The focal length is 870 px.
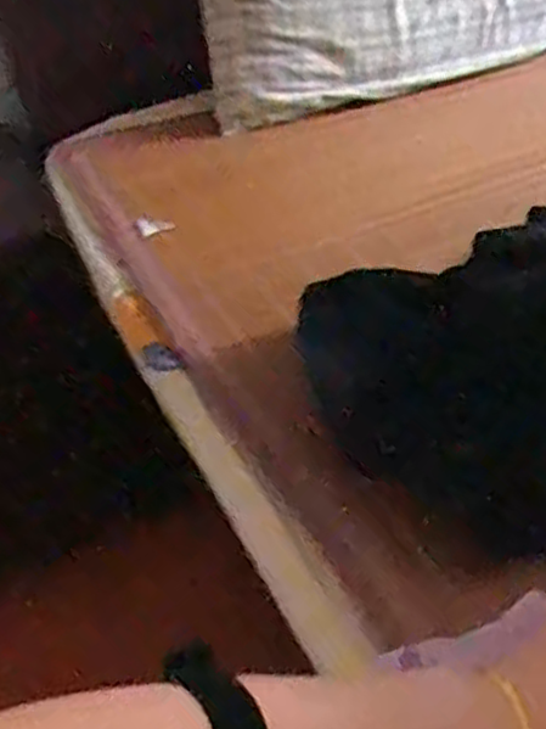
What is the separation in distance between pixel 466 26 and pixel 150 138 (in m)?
0.473

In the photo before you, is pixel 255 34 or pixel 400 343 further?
pixel 255 34

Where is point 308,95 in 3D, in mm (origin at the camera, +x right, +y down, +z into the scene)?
(47, -357, 1146)

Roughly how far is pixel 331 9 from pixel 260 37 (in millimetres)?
103

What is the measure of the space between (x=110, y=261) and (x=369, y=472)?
1.189ft

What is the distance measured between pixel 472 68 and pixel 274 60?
0.974 ft

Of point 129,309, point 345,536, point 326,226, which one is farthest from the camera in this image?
point 326,226

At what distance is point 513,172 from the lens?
100.2 cm

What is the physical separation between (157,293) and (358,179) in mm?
317

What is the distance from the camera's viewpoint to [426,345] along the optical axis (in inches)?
26.04

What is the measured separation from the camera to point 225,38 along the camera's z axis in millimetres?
1111

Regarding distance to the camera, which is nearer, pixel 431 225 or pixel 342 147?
pixel 431 225

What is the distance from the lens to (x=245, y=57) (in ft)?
3.736

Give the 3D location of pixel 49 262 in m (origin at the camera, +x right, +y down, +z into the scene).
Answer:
(-0.297, -0.137, 1.184)

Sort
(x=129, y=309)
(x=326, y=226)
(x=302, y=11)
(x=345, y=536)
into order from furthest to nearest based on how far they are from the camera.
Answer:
(x=302, y=11)
(x=326, y=226)
(x=129, y=309)
(x=345, y=536)

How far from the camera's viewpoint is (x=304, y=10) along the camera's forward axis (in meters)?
1.135

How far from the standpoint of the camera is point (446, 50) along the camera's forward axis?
120.6 cm

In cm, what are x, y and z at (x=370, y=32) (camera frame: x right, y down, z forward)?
(13.3, -45.4, 116.9)

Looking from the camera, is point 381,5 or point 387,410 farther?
point 381,5

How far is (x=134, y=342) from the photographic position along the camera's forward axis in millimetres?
838

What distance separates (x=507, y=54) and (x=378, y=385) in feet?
2.558

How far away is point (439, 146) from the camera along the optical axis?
1.070 meters

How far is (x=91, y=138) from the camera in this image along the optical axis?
46.73 inches
